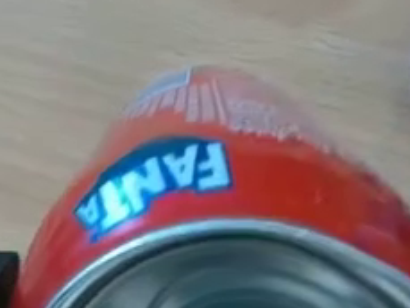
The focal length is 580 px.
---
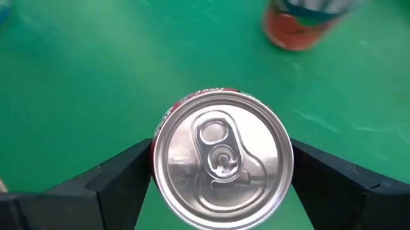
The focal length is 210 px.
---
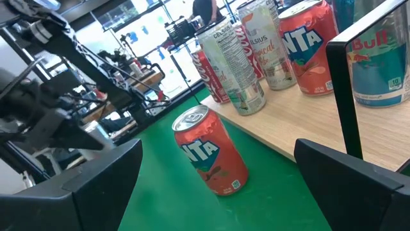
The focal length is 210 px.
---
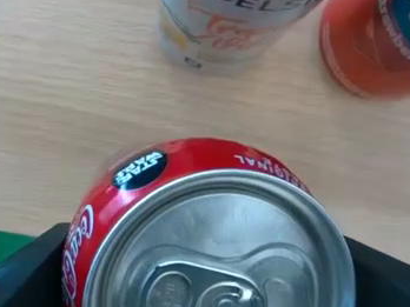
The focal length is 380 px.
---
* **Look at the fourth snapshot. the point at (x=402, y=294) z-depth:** 7.1cm.
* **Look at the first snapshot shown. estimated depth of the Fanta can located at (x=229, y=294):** 7.0cm.
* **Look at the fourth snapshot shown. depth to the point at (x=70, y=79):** 18.8cm.
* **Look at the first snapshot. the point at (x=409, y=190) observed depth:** 19.2cm.
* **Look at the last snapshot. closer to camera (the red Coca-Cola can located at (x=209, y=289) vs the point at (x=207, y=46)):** The red Coca-Cola can located at (x=209, y=289).
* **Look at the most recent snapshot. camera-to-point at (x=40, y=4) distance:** 18.6cm.
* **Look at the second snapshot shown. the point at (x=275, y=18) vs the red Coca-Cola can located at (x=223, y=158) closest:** The red Coca-Cola can located at (x=223, y=158).
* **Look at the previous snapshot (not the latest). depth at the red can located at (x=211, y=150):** 25.3cm.
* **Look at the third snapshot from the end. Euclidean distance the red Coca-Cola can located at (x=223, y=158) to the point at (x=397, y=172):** 21.6cm.
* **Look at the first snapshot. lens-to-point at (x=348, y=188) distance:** 7.5cm.
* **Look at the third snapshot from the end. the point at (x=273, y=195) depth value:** 8.8cm.
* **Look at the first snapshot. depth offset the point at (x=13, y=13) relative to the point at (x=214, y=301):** 10.9cm.
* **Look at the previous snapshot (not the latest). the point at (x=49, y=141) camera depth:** 30.2cm.
